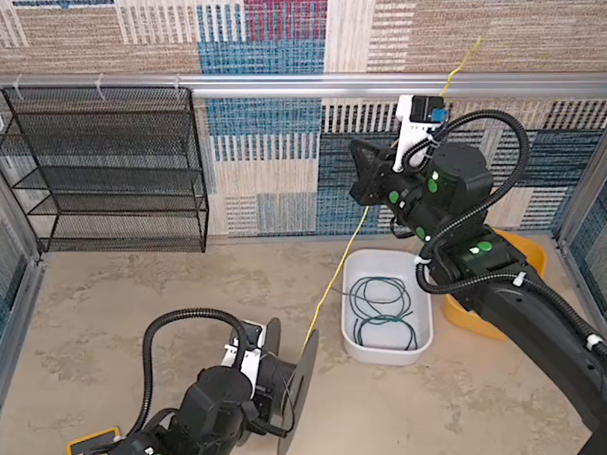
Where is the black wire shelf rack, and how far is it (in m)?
(92, 169), 1.123 m
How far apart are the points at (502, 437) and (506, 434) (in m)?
0.009
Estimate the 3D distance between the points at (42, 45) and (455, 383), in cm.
91.8
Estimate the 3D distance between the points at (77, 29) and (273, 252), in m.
0.56
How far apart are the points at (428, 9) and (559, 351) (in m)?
0.64
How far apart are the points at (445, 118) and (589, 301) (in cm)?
74.5
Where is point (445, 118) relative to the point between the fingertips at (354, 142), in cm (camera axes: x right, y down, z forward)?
8.9, 0.6, -12.3
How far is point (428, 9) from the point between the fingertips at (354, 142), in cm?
31.4
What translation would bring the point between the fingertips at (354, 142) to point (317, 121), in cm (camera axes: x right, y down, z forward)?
-3.1, -12.0, 29.4
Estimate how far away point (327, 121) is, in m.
1.07
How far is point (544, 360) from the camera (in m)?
0.55
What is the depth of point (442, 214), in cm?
62.8
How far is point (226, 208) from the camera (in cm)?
121.6
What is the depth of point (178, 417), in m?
0.58
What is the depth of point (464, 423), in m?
0.95
